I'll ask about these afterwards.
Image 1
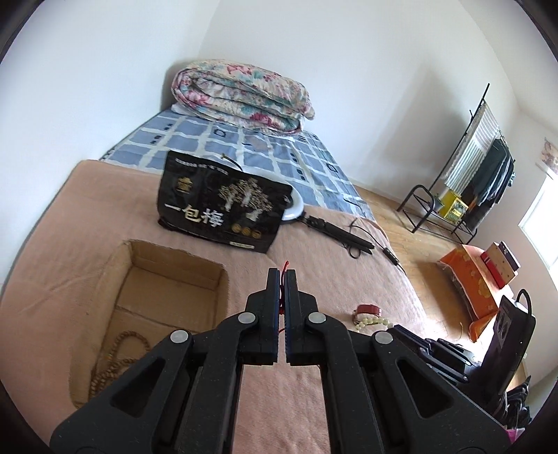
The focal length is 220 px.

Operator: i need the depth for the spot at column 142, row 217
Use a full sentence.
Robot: The spot at column 142, row 217 sits 37.1 centimetres from the camera.
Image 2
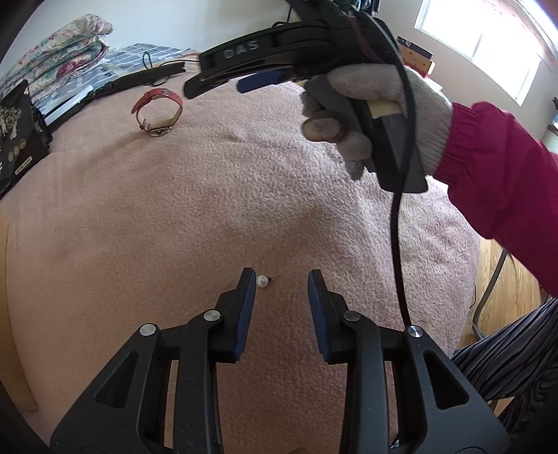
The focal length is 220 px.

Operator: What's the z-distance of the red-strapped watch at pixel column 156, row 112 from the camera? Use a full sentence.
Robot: From where the picture was taken, the red-strapped watch at pixel column 156, row 112 is about 24.4 centimetres away.
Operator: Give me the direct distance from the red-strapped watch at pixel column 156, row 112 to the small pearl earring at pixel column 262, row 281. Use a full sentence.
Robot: As the crow flies, the red-strapped watch at pixel column 156, row 112 to the small pearl earring at pixel column 262, row 281 is 27.5 centimetres.
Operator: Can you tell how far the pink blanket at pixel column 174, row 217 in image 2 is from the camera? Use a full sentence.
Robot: The image puts the pink blanket at pixel column 174, row 217 in image 2 at a depth of 15.9 centimetres.
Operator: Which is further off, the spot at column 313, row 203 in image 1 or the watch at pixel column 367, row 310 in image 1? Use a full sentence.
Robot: Between the spot at column 313, row 203 in image 1 and the watch at pixel column 367, row 310 in image 1, the one lying at greater depth is the spot at column 313, row 203 in image 1.
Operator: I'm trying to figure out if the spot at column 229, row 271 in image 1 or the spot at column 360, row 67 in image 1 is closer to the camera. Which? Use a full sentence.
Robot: Comparing how far the spot at column 229, row 271 in image 1 and the spot at column 360, row 67 in image 1 are from the camera, the nearer is the spot at column 229, row 271 in image 1.
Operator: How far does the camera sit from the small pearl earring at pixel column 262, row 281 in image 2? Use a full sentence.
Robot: The small pearl earring at pixel column 262, row 281 in image 2 lies at roughly 14.3 centimetres from the camera.
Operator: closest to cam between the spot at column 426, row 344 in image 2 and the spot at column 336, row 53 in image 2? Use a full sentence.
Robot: The spot at column 426, row 344 in image 2 and the spot at column 336, row 53 in image 2 differ in depth, and the closer of them is the spot at column 426, row 344 in image 2.
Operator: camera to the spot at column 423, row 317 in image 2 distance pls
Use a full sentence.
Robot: Seen from the camera, the spot at column 423, row 317 in image 2 lies at a depth of 13.9 centimetres.
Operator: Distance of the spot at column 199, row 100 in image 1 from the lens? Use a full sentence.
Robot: From where the picture was taken, the spot at column 199, row 100 in image 1 is about 86.6 centimetres away.
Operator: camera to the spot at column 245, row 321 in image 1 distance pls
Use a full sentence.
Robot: As far as I can tell, the spot at column 245, row 321 in image 1 is 7.6 centimetres from the camera.
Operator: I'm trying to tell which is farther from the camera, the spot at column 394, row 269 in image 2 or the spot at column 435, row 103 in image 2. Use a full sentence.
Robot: Between the spot at column 394, row 269 in image 2 and the spot at column 435, row 103 in image 2, the more distant from the lens is the spot at column 394, row 269 in image 2.
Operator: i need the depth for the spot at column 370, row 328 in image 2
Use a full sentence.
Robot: From the lens, the spot at column 370, row 328 in image 2 is about 6.8 centimetres away.
